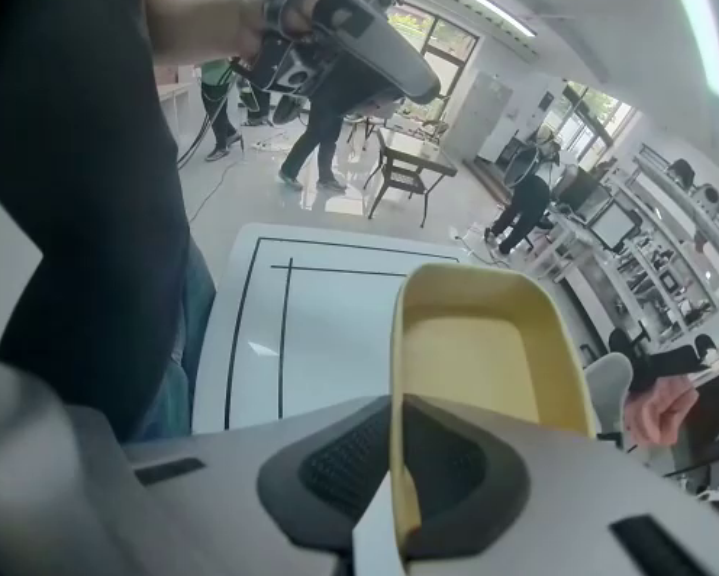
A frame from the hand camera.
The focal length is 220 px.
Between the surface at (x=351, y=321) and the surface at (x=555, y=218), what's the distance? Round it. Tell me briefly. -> I'd say 2.3 m.
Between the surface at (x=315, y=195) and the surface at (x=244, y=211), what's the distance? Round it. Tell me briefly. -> I'd say 0.7 m.
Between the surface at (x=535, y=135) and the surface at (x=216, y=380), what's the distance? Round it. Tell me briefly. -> I'd say 6.3 m.
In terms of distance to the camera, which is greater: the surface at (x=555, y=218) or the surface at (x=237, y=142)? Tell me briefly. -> The surface at (x=237, y=142) is further away.
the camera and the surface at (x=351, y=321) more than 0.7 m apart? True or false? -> false
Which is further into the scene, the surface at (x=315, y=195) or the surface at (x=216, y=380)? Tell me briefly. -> Probably the surface at (x=315, y=195).
